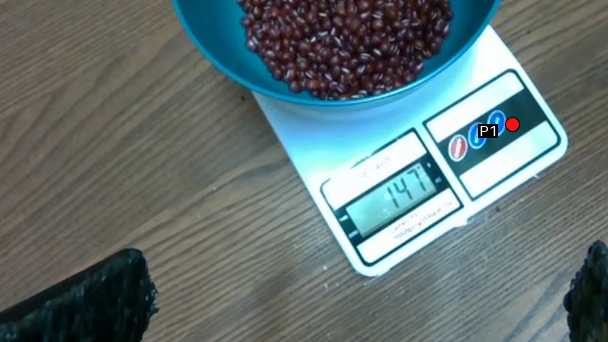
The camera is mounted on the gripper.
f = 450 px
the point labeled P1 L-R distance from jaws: 3 in to the right
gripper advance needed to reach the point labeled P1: 7 in
